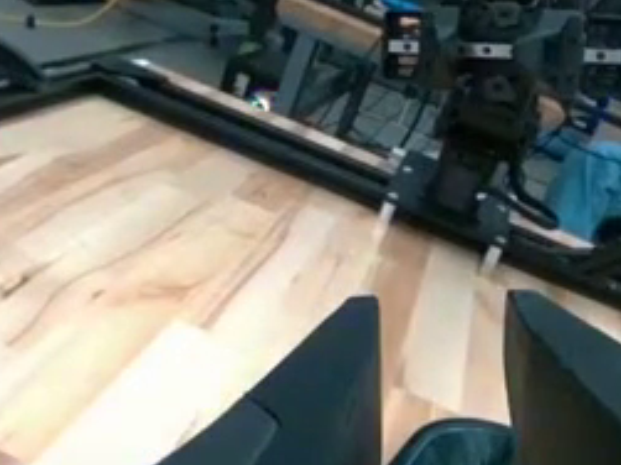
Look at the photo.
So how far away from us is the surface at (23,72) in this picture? ~0.690 m
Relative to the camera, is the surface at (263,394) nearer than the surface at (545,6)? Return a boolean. true
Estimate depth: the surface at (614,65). ~0.553 m
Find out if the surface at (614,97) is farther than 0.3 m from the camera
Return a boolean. true
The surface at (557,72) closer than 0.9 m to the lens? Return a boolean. true
